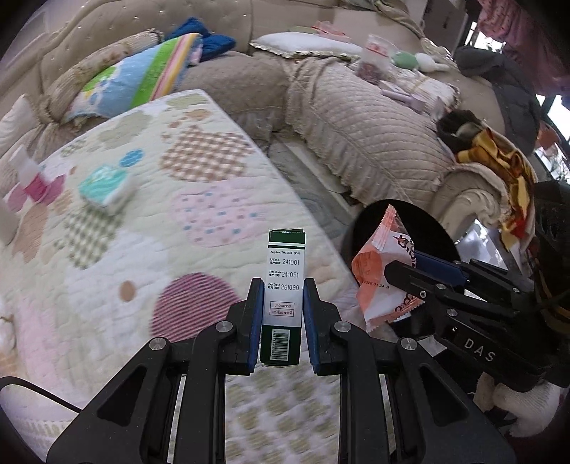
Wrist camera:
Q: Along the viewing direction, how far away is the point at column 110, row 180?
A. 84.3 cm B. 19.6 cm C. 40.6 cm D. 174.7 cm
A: B.
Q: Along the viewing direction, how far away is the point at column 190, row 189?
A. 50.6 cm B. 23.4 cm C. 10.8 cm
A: B.
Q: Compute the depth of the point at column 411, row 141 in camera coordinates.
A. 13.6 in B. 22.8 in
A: B.
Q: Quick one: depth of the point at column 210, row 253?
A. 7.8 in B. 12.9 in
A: A.
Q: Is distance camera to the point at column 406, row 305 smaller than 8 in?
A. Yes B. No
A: A.
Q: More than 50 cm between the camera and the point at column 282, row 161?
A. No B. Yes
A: B.
